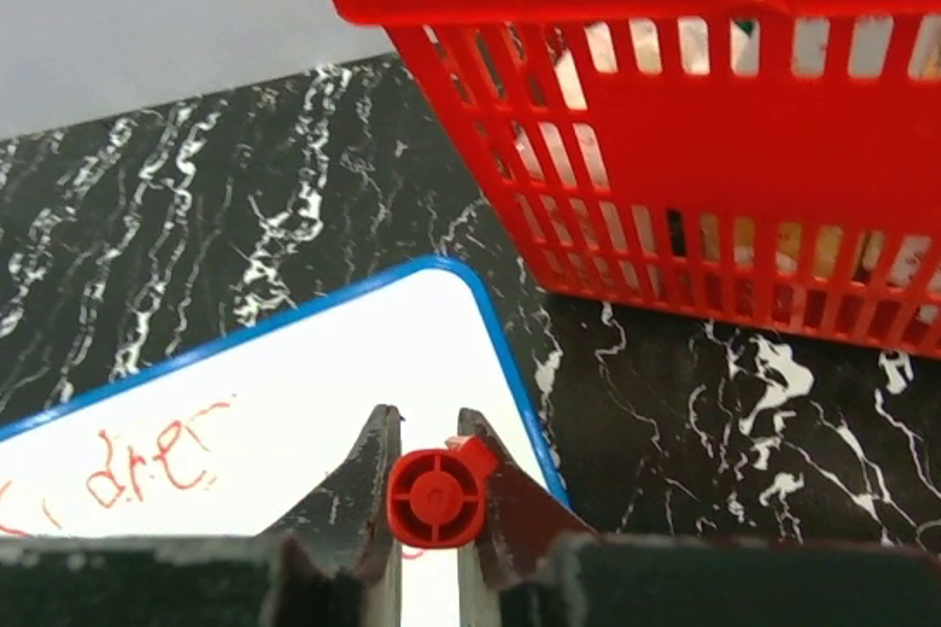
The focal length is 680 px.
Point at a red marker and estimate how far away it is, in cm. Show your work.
Position in the image: (437, 498)
Opposite edges: (442, 448), (442, 548)
Apparent size = 548 - 448 = 100 px
Real size: about 1.4 cm
Distance from the camera = focal length * real size / apparent size = 680 * 1.4 / 100 = 9.5 cm
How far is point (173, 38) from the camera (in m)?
0.631
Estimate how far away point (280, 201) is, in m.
0.556
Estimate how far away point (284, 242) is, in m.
0.528
